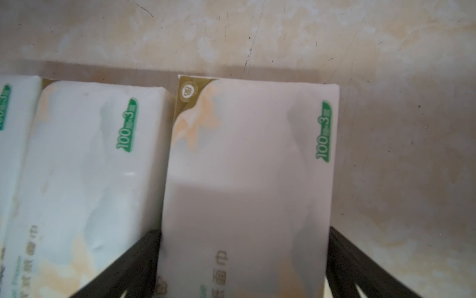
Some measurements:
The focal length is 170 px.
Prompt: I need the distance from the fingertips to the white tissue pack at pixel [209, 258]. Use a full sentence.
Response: The distance separating the white tissue pack at pixel [209, 258] from the fingertips is 21 mm.

